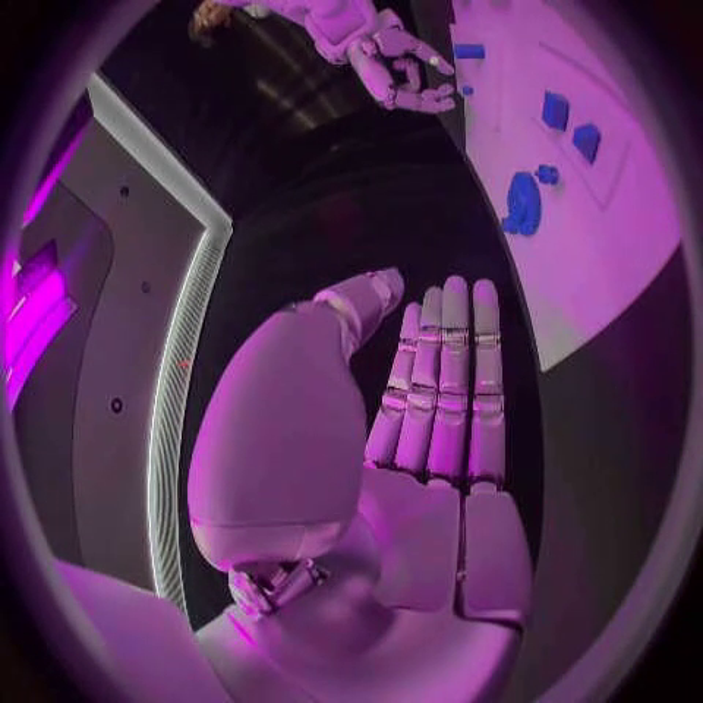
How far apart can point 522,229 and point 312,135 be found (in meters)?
1.24

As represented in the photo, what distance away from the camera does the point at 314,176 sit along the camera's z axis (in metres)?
1.06

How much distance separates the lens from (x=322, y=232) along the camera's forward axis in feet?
2.93

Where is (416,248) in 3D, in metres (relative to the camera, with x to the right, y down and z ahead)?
(0.234, -0.311, 0.683)

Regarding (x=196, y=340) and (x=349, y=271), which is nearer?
(x=349, y=271)

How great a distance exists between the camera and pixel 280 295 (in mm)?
905

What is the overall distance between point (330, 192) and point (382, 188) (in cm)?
30.8

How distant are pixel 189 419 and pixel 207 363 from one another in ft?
1.10

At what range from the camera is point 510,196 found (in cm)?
17.0

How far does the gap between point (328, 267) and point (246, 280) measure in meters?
0.59

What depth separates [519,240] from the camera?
0.663 feet

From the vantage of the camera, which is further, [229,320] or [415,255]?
[229,320]

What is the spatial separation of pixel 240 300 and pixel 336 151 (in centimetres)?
93.9

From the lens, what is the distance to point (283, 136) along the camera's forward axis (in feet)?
2.87

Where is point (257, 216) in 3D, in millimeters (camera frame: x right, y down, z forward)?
(-710, -801, 1232)

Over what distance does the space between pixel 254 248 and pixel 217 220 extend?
0.62m

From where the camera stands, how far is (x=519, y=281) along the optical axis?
226 mm

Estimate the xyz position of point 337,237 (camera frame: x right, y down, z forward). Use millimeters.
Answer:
(-74, -415, 845)

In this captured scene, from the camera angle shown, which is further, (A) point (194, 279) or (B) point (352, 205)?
(A) point (194, 279)

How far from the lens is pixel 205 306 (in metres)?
1.22

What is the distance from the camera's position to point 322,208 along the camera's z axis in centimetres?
93.9
